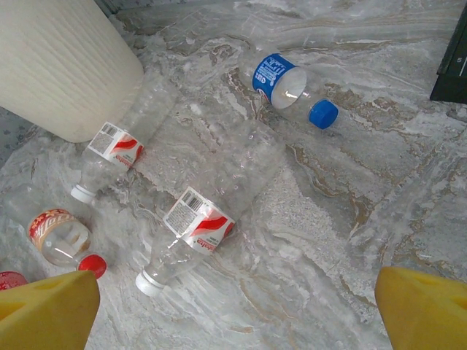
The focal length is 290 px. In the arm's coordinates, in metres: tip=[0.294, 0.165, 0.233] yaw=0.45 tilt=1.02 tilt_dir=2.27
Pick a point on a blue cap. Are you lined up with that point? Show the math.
Blue cap: pixel (323, 113)
Spot straight below the gripper: (323, 319)
Offset right in the image ≈ 0.041 m
Offset up in the image ≈ 0.201 m
Image right, in the arm's axes = (cos(yaw), sin(yaw)) = (cos(0.45), sin(0.45)) = (0.900, 0.435)
Image up, in the arm's axes = (-sin(yaw), cos(yaw)) = (-0.435, 0.900)
Move = offset right × image right + offset up × image up = 0.041 × (0.900, 0.435) + 0.201 × (-0.435, 0.900) = (-0.051, 0.199) m
Goal = tip + move = (0.294, 0.165) + (-0.051, 0.199) = (0.243, 0.364) m
Length of the move = √((-0.051)² + 0.199²) = 0.205 m
Lined up (within 0.02 m)? 0.205 ≥ 0.02, so no
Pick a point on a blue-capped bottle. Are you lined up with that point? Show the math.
Blue-capped bottle: pixel (294, 90)
Spot straight below the gripper: (323, 319)
Offset right in the image ≈ 0.015 m (as if seen from straight overhead; perspective puts the point's pixel left of the landing spot)
Offset up in the image ≈ 0.237 m
Image right, in the arm's axes = (cos(yaw), sin(yaw)) = (cos(0.45), sin(0.45)) = (0.900, 0.435)
Image up, in the arm's axes = (-sin(yaw), cos(yaw)) = (-0.435, 0.900)
Move = offset right × image right + offset up × image up = 0.015 × (0.900, 0.435) + 0.237 × (-0.435, 0.900) = (-0.090, 0.220) m
Goal = tip + move = (0.294, 0.165) + (-0.090, 0.220) = (0.204, 0.385) m
Length of the move = √((-0.090)² + 0.220²) = 0.238 m
Lined up (within 0.02 m)? 0.238 ≥ 0.02, so no
